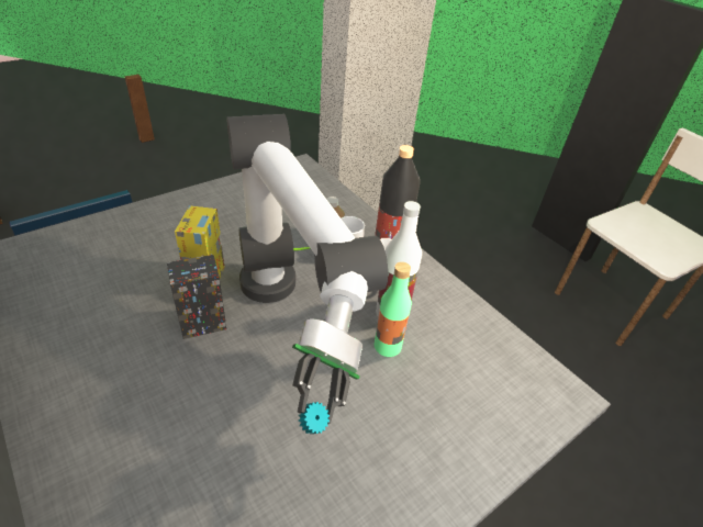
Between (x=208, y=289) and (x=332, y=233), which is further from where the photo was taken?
(x=208, y=289)

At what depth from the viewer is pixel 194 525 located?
2.515 ft

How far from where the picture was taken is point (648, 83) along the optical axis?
2188 millimetres

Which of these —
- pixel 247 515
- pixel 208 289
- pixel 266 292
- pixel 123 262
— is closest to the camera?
pixel 247 515

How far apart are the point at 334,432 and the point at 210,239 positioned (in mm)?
485

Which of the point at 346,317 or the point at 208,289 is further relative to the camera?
the point at 208,289

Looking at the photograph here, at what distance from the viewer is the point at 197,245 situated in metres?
1.044

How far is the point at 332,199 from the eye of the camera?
1.226 metres

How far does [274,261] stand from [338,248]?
275mm

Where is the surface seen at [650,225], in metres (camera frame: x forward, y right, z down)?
(2.276, 1.393, -0.176)

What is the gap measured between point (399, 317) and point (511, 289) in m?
1.761

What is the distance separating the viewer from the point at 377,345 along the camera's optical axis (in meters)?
1.038

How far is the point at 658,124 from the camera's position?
222.0 centimetres

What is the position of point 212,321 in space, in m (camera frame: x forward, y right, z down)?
(1.030, -0.293, 0.121)

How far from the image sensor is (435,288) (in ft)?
3.969

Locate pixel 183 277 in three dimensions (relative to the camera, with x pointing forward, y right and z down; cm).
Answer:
(94.6, -32.4, 2.7)

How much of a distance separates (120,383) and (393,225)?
2.221 feet

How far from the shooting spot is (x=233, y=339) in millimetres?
1044

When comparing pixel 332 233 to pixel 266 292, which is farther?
pixel 266 292

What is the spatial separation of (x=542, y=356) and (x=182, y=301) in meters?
0.770

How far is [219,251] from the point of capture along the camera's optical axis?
3.758 feet

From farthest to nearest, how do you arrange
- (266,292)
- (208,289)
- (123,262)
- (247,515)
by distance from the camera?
(123,262), (266,292), (208,289), (247,515)

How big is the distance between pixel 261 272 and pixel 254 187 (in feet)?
0.703
